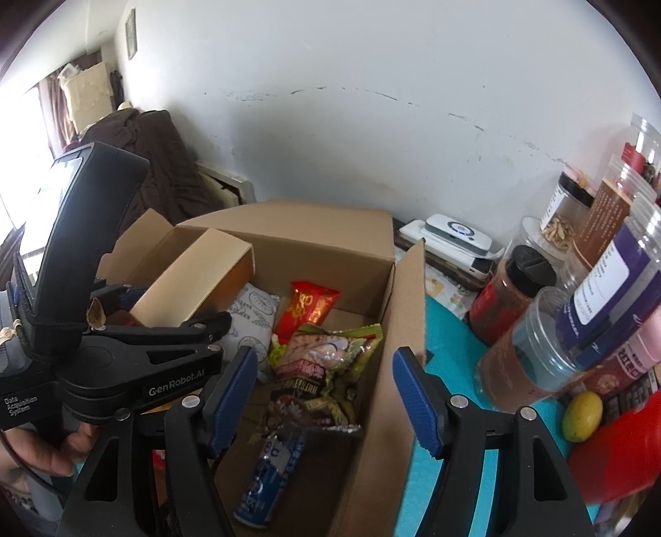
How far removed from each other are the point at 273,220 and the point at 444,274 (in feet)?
0.753

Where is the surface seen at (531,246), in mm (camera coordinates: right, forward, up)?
(224, 210, 38)

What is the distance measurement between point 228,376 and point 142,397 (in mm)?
38

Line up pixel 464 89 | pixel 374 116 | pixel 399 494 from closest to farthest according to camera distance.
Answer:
pixel 399 494, pixel 464 89, pixel 374 116

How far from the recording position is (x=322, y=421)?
0.131 metres

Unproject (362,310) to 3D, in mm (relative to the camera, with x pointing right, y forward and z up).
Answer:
(37, 261, -30)

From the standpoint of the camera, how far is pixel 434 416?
0.068 metres

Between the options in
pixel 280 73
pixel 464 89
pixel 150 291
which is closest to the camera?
pixel 150 291

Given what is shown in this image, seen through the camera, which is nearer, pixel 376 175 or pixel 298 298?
pixel 298 298

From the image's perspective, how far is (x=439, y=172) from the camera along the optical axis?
0.315 metres

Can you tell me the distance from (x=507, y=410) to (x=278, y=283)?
0.883 feet

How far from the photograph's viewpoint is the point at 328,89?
0.343 metres

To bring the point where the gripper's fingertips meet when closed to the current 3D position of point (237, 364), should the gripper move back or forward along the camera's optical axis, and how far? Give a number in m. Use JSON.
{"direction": "back", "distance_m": 0.035}

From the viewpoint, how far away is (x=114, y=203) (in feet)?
0.204

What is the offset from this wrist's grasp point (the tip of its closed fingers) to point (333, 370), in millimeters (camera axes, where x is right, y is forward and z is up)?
(3, 25, -19)

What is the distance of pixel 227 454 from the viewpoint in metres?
0.168

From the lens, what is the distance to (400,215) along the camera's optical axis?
0.413m

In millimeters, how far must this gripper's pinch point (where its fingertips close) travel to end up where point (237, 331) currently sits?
95

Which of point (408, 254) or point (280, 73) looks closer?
point (408, 254)

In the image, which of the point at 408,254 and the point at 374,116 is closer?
the point at 408,254

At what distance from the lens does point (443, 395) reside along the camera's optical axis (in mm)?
78

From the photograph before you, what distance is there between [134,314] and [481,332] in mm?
323

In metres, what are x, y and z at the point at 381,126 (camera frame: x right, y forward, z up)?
(0.084, 0.332, 0.237)

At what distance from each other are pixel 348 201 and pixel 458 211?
0.720 ft

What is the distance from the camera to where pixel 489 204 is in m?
0.287

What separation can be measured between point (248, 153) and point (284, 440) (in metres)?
0.673

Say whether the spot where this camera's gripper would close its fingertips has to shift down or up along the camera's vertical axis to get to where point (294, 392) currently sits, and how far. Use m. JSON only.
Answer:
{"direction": "down", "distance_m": 0.029}
